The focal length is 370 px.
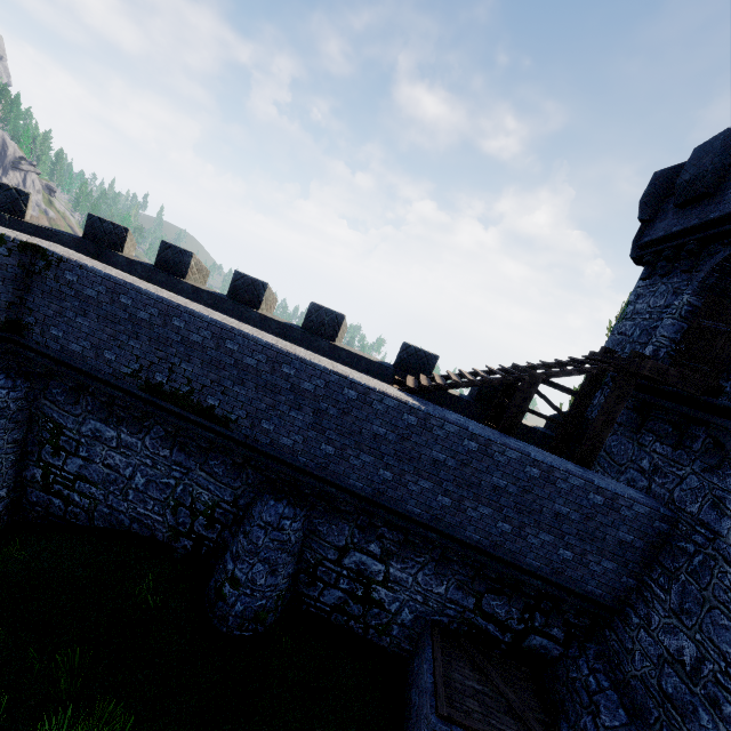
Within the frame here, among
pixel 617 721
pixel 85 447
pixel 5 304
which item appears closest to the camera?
pixel 617 721

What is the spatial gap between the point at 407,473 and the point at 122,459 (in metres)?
7.92

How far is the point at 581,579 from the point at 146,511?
1139 cm

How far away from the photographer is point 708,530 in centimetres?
733

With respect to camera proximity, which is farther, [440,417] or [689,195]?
[689,195]

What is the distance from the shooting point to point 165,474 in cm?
1011

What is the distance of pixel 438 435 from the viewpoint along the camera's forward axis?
28.0 ft

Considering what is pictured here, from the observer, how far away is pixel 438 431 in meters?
8.52

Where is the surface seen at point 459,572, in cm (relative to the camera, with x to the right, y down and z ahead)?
(242, 532, 938)

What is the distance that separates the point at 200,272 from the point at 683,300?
16015 millimetres

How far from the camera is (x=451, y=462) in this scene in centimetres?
856

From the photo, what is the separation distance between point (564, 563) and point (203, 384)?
31.6 ft

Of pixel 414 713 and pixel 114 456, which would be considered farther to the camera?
pixel 114 456

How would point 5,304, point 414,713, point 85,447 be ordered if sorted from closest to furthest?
point 414,713 < point 5,304 < point 85,447

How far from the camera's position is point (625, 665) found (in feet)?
25.8

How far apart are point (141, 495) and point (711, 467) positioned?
551 inches

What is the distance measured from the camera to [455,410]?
40.7ft

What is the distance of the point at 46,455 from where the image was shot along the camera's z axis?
10.5 metres

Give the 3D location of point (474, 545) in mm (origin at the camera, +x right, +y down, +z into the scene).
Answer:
(2586, 4264, 8664)

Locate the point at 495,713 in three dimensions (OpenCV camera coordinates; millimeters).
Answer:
(2790, 7486, 7867)

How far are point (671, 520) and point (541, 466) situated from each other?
2986mm

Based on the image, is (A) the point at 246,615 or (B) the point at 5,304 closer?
(A) the point at 246,615

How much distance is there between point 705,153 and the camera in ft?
35.7
